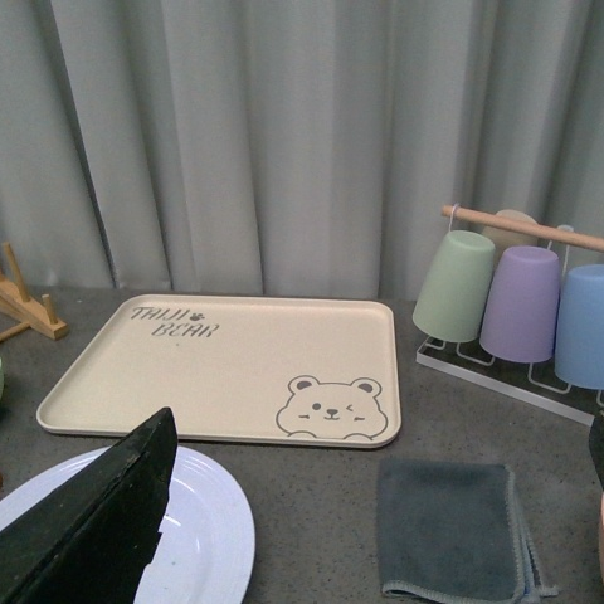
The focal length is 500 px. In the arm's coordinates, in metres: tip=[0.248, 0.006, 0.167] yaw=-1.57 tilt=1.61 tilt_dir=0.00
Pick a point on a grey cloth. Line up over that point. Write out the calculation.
Grey cloth: at (448, 529)
Going straight down, the gripper lands: below the image
Error right in the image ≈ 0.082 m
Error up in the image ≈ 0.200 m
Image right, in the arm's axes = (cos(yaw), sin(yaw)) = (cos(-1.57), sin(-1.57)) = (0.001, -1.000)
Image up, in the arm's axes = (-sin(yaw), cos(yaw)) = (1.000, 0.001)
Move = error right × image right + error up × image up = 0.082 × (0.001, -1.000) + 0.200 × (1.000, 0.001) = (0.200, -0.082) m
New position = tip + move = (0.248, 0.006) + (0.200, -0.082) = (0.448, -0.076) m
Length of the move = √(0.200² + (-0.082)²) = 0.216 m
Already lined up (within 0.02 m)? 0.216 ≥ 0.02, so no
